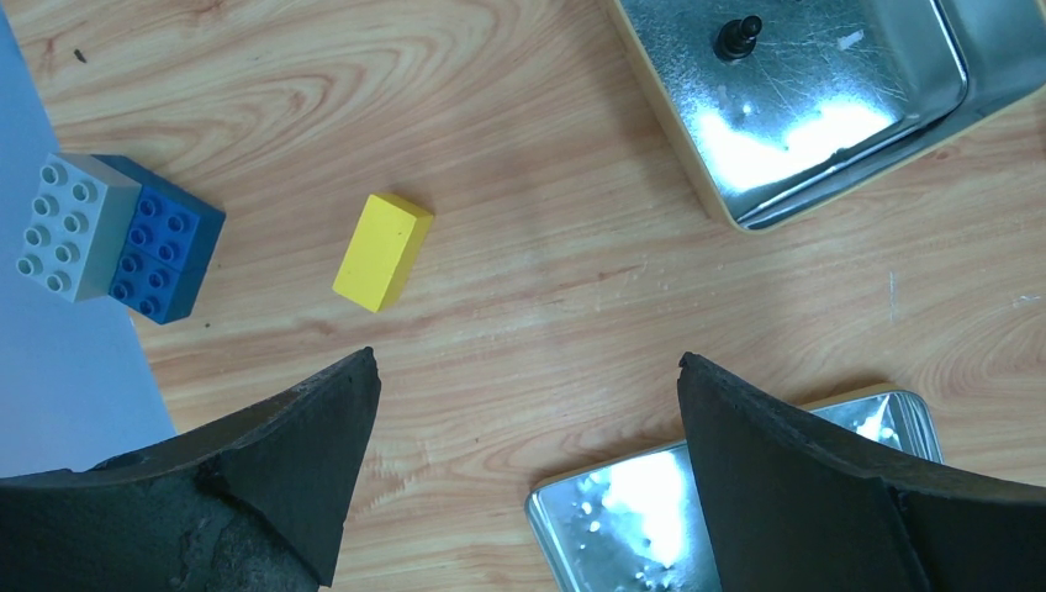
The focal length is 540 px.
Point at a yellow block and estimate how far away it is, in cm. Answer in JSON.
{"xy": [394, 225], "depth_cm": 23.9}
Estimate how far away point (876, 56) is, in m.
0.217
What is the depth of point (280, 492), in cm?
9.0
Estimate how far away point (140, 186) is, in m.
0.257
